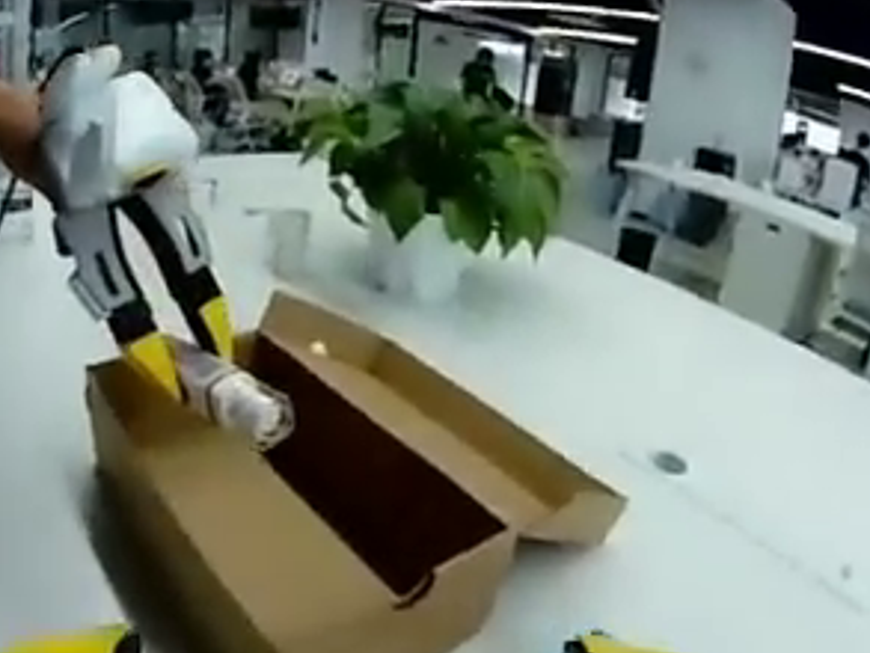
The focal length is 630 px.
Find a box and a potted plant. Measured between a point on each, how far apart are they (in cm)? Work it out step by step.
Box: at (328, 562), depth ≈ 40.7 cm
Potted plant: at (452, 176), depth ≈ 75.5 cm
Difference across the image ≈ 38.6 cm
Depth difference = 75.5 − 40.7 = 34.8 cm
Distance = √(difference across the image² + depth difference²) = √(38.6² + 34.8²) = 52.0 cm
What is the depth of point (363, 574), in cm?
40.0
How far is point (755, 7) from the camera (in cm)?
399.3
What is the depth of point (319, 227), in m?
1.18
